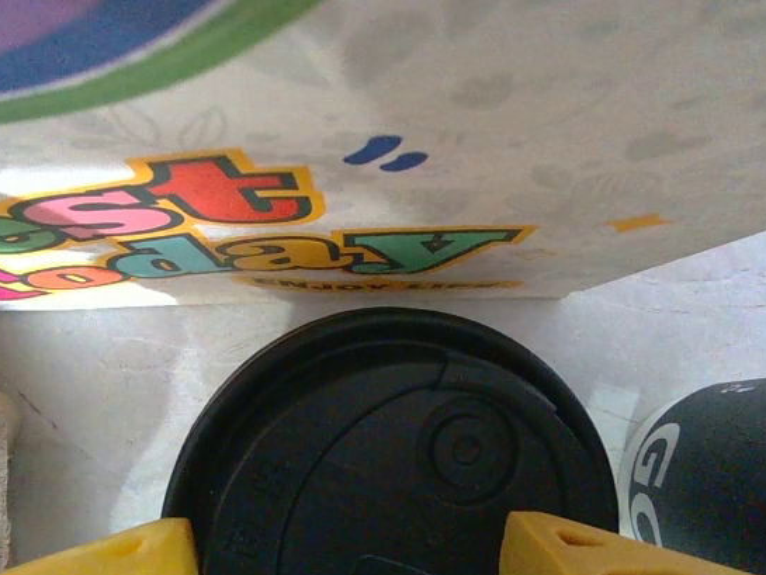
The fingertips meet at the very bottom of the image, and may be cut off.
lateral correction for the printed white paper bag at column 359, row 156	right 1 mm
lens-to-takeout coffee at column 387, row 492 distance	94 mm
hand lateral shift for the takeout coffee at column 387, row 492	right 7 mm
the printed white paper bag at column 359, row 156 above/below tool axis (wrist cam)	up 64 mm
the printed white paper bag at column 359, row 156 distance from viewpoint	61 mm
